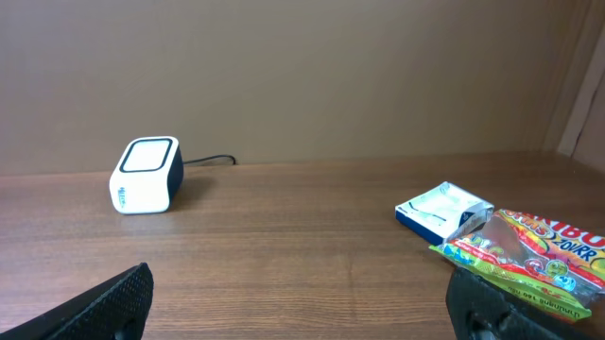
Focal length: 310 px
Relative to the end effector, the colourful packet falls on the right.
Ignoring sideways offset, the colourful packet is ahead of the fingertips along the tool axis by 20 centimetres.
